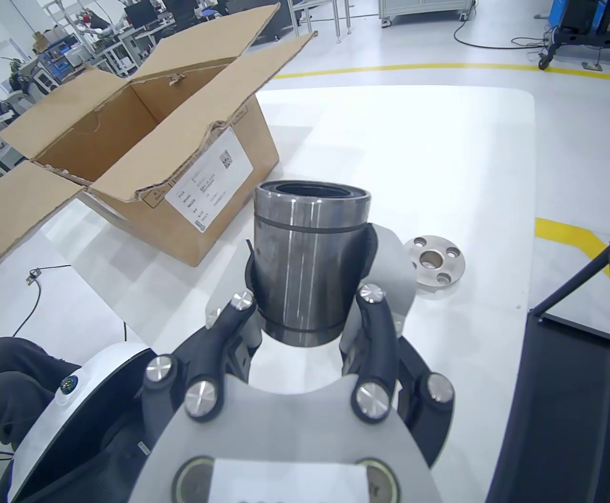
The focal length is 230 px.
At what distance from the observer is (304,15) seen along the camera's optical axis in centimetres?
345.2

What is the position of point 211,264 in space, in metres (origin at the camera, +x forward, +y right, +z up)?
(0.321, -0.117, -0.027)

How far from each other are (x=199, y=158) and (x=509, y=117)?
447 millimetres

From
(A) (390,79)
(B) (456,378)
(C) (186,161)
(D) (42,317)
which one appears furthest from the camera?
(A) (390,79)

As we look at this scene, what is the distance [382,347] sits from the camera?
0.069 meters

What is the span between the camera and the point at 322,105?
464mm

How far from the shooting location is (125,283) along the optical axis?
350 millimetres

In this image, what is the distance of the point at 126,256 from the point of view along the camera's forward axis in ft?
1.246

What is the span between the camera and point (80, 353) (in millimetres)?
1043

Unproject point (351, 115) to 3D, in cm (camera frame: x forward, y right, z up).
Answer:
(41.7, 10.8, 24.4)

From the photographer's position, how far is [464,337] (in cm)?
19.2

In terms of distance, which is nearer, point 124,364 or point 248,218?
point 248,218

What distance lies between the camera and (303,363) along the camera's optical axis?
22.1cm

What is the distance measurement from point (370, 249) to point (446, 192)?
0.246 meters

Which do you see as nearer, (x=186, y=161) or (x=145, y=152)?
(x=186, y=161)

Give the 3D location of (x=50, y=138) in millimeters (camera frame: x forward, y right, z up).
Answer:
(359, -414, 184)

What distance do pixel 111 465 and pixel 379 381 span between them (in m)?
0.782

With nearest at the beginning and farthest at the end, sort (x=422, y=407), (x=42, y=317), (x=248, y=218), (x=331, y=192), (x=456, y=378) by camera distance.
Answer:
(x=422, y=407) → (x=331, y=192) → (x=456, y=378) → (x=248, y=218) → (x=42, y=317)

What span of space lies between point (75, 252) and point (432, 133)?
67.8 centimetres

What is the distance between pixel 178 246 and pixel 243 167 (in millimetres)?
143

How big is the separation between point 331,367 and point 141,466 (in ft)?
2.016

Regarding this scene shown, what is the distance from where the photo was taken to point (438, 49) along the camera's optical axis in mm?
1866

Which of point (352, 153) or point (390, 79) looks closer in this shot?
point (352, 153)
